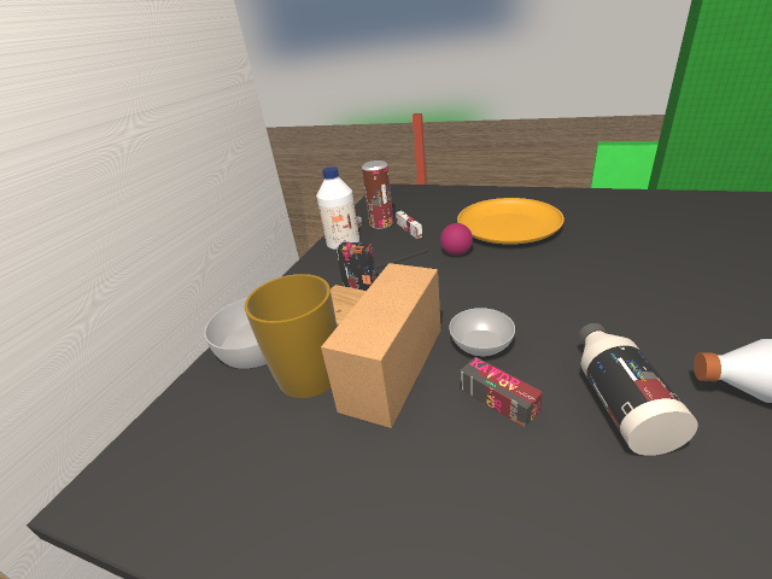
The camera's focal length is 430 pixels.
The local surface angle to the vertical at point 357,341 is 90 deg.
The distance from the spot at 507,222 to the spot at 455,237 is 18 cm.
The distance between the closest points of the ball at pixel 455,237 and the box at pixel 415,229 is 7 cm.
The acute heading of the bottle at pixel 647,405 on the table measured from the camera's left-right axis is 88 deg.
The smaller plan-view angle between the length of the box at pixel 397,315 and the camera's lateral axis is 66 deg.
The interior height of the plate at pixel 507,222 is 2 cm.
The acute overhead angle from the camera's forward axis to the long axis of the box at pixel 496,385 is 40 deg.
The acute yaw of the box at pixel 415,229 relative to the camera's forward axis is 21 deg.
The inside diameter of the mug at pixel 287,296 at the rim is 9 cm.
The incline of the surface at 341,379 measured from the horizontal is 90 deg.
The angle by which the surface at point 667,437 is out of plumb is 0 deg.
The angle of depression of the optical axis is 33 deg.
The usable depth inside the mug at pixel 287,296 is 12 cm.
